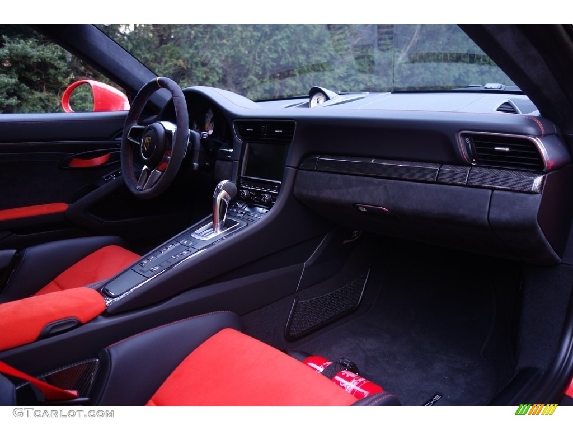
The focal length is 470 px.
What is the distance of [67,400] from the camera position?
1.24 m

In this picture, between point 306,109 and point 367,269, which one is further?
point 367,269

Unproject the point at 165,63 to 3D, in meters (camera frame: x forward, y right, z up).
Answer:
(2.75, -0.71, 0.88)

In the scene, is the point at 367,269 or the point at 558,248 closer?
the point at 558,248

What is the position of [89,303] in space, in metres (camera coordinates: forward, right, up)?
(1.50, -0.63, -0.28)

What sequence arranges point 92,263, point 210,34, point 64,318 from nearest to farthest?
1. point 64,318
2. point 92,263
3. point 210,34

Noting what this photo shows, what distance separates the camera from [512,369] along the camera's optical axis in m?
1.75

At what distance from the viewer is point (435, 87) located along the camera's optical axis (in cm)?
213

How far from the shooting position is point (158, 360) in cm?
146

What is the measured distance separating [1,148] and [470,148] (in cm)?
212

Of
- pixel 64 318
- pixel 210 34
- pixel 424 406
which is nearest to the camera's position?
pixel 64 318

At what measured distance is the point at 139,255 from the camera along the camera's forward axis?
234 centimetres

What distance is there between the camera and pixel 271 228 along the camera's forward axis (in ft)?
6.42

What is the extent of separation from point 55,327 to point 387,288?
1560 millimetres

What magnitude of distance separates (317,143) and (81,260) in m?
1.23

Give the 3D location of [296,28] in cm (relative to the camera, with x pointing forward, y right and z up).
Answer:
(220, 5, 87)

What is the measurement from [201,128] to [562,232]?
1.71m

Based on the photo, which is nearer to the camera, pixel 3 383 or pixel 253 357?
pixel 3 383

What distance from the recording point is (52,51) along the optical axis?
95.1 inches

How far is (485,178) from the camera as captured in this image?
1.50 meters

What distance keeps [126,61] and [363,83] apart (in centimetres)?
122

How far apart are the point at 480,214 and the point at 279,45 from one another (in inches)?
58.4

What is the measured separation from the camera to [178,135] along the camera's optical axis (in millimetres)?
1926
